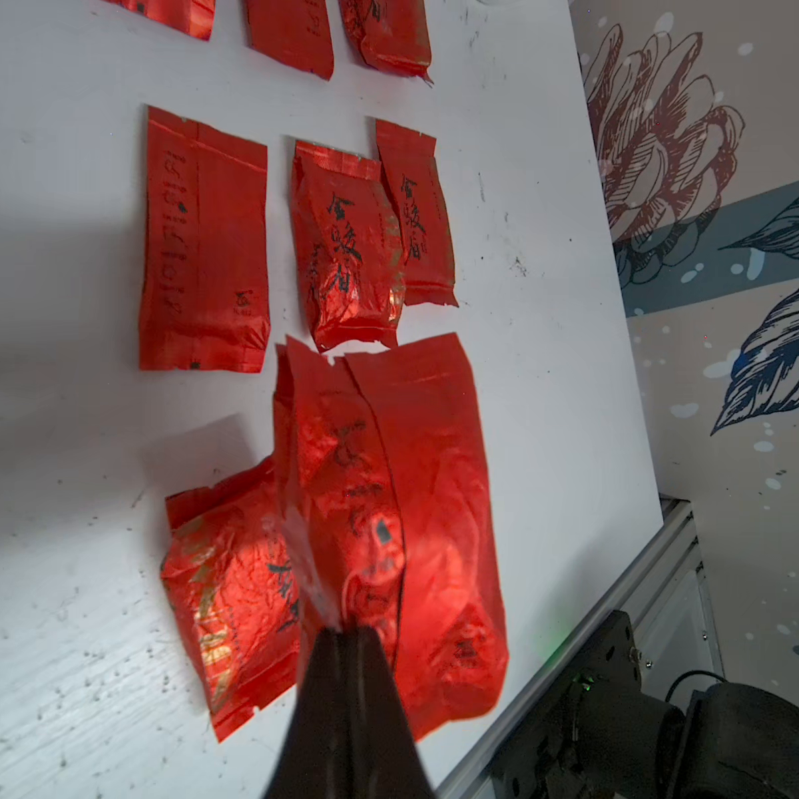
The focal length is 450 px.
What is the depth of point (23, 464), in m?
0.159
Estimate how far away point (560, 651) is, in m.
0.350
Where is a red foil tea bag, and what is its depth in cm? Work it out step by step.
Position in the image: (202, 314)
Endpoints: (203, 369), (209, 127)
Apparent size = sqrt((209 - 203)**2 + (369 - 127)**2) = 242 px
Real size ~ 10.4 cm
Depth = focal length * real size / apparent size = 450 * 10.4 / 242 = 19.3 cm
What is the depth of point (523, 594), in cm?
32.8
